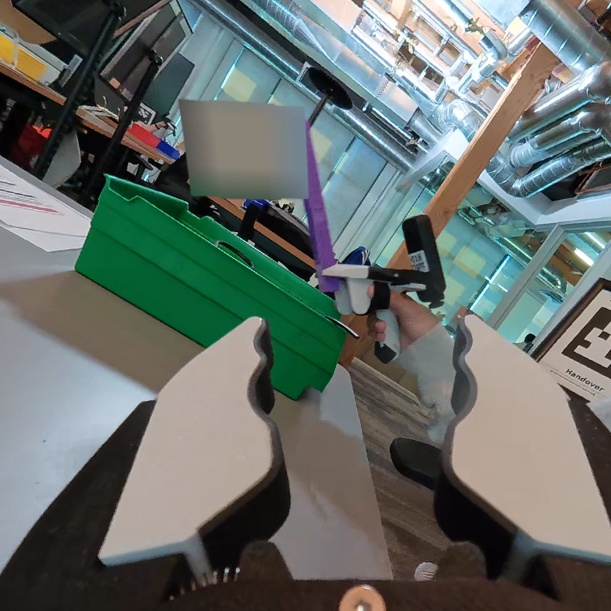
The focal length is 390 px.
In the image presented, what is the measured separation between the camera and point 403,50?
178.29 inches

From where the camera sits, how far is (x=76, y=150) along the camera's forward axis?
296.8cm

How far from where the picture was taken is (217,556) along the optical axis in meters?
0.064

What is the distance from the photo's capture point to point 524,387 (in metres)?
0.084

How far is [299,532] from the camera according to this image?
0.826ft

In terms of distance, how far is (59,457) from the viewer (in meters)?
0.220

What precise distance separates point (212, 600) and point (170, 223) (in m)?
0.408

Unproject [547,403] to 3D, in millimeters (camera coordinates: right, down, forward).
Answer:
(54, 22, 79)

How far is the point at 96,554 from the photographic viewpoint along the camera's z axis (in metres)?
0.063

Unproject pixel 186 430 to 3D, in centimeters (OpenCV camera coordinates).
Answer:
(-2.3, 2.7, 8.4)

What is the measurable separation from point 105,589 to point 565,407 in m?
0.089

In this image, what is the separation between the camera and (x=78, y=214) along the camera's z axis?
649 millimetres

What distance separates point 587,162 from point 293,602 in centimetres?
396.9

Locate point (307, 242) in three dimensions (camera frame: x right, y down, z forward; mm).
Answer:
(33, -262, 1808)

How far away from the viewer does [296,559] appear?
0.753 feet
